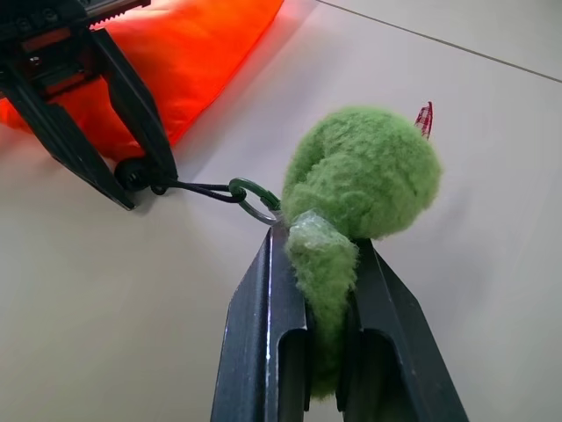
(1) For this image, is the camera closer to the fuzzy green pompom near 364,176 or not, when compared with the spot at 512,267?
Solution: yes
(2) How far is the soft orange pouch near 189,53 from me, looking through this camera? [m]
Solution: 0.211
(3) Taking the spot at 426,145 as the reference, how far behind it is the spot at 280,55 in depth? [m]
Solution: 0.171
